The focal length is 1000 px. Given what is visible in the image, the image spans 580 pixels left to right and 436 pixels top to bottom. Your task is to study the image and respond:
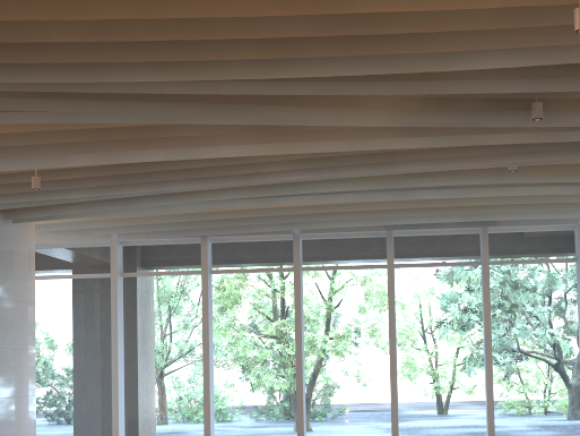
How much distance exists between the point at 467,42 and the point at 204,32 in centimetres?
171

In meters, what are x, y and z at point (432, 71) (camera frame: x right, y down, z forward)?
(1.03, -1.04, 7.29)

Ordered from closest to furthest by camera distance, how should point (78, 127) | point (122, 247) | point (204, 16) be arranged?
1. point (204, 16)
2. point (78, 127)
3. point (122, 247)

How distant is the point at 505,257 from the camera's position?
1460cm

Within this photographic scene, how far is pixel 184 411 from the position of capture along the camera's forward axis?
1487cm

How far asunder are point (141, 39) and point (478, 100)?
2.93m

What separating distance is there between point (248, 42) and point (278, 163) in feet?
12.5

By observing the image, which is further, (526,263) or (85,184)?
(526,263)

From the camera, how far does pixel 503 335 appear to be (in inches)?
569

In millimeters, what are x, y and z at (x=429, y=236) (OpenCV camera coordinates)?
(2058, 269, 14793)

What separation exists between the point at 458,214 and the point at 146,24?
317 inches

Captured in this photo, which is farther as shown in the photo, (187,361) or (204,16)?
(187,361)

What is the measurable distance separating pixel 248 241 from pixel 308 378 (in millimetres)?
2241

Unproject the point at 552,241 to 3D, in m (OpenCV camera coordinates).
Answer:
(3.84, 0.35, 14.55)

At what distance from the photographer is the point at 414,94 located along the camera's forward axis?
8022mm

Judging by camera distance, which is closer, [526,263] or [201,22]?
[201,22]

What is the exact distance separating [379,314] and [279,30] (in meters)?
8.67

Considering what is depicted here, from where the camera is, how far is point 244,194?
11602mm

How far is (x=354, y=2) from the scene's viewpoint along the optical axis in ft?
20.9

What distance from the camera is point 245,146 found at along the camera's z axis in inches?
368

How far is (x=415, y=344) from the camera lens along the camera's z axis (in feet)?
47.9

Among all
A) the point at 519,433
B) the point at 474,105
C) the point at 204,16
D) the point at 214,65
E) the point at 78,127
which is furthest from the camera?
the point at 519,433

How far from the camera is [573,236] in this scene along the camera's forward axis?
14.5 meters
